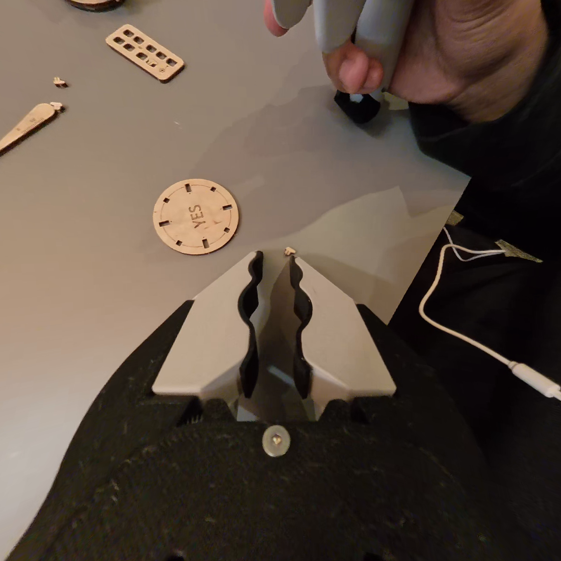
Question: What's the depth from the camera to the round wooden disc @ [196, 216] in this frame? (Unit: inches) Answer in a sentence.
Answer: The camera sees the round wooden disc @ [196, 216] at a depth of 6.0 in.

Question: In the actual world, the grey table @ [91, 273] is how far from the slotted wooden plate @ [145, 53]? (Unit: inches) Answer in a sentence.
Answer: The 3D distance between the grey table @ [91, 273] and the slotted wooden plate @ [145, 53] comes to 6.6 in.

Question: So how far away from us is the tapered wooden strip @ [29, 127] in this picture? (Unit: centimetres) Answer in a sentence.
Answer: In camera coordinates, the tapered wooden strip @ [29, 127] has a depth of 14.9 cm.

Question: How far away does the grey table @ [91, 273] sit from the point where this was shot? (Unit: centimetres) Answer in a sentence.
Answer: From where the picture was taken, the grey table @ [91, 273] is about 13.7 cm away.

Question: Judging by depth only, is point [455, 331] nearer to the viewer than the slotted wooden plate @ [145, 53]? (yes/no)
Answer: Yes

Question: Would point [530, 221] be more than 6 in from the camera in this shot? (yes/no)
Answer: Yes

